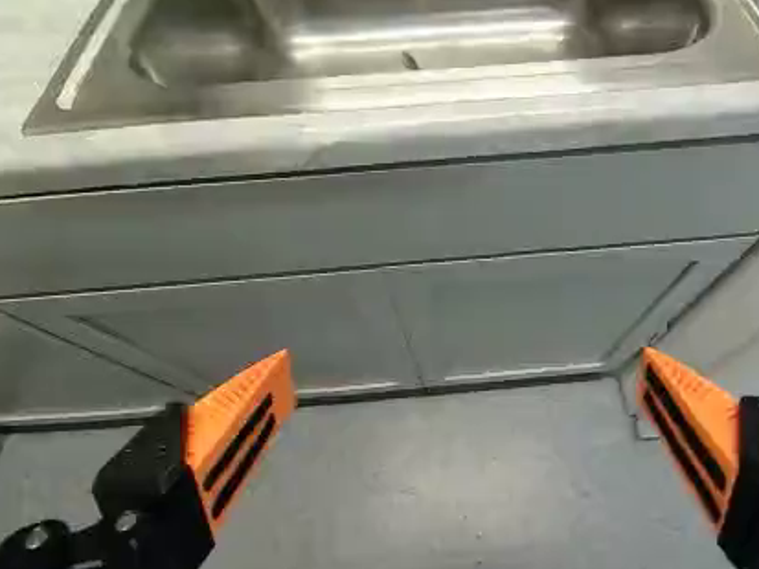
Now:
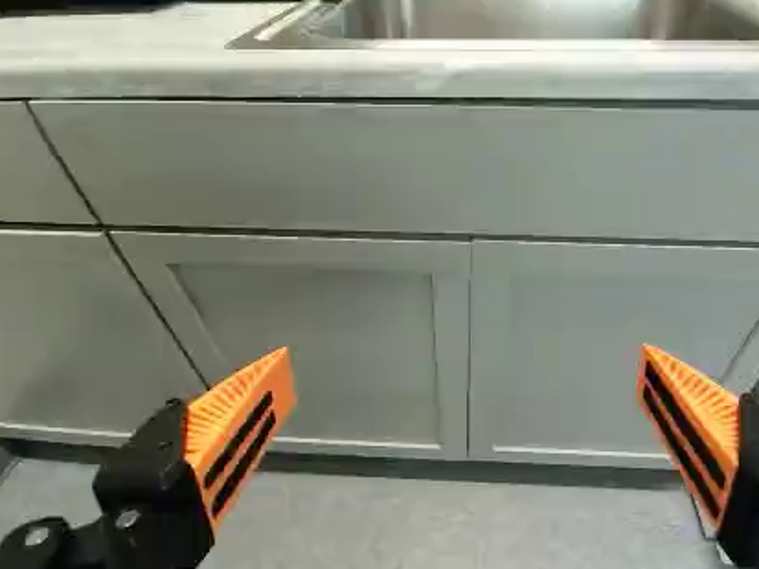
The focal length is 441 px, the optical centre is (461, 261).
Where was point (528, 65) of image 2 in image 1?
[404, 133]
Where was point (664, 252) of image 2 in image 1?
[578, 254]
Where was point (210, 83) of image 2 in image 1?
[25, 183]
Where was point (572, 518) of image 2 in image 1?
[518, 415]
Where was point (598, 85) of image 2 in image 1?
[488, 145]
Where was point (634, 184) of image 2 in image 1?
[542, 213]
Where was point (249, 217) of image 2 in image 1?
[135, 275]
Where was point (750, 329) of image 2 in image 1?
[663, 289]
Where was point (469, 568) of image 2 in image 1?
[434, 468]
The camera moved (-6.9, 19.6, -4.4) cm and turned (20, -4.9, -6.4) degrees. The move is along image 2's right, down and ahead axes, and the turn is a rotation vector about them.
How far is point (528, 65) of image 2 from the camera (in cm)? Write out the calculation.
In image 1: (404, 133)
Lens distortion: small
With the camera's turn undone = (404, 133) rotated by (-20, 4.9, 6.4) degrees = (449, 287)
Disparity in y = 287 - 65 = 222 px
Pixels from centre = 287 - 261 = 26 px
Depth = (focal length * move down - pixels from centre * move ahead) / disparity = (441 * 19.6 - 26 * (-4.4)) / 222 = (8643.6 - (-114.4)) / 222 = 8758 / 222 = 39.5 cm
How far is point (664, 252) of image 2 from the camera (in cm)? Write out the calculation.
In image 1: (578, 254)
Lens distortion: small
With the camera's turn undone = (578, 254) rotated by (-20, 4.9, 6.4) degrees = (620, 433)
Disparity in y = 433 - 252 = 181 px
Pixels from centre = 433 - 261 = 172 px
Depth = (focal length * move down - pixels from centre * move ahead) / disparity = (441 * 19.6 - 172 * (-4.4)) / 181 = (8643.6 - (-756.8)) / 181 = 9400.4 / 181 = 51.9 cm
